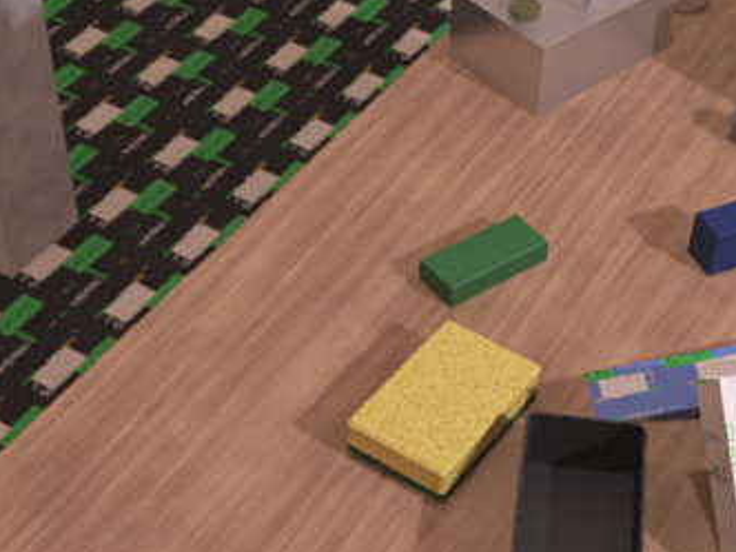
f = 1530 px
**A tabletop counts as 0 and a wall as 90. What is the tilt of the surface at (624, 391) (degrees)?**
around 10 degrees

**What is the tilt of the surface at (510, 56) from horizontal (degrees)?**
around 90 degrees

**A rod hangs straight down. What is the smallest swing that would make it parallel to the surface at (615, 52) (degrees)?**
around 0 degrees

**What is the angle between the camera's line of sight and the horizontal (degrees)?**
around 43 degrees

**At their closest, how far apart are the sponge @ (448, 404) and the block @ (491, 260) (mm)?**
around 34 millimetres

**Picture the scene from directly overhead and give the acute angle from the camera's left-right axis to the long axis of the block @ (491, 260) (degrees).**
around 36 degrees

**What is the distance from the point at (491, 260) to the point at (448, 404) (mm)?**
around 133 millimetres

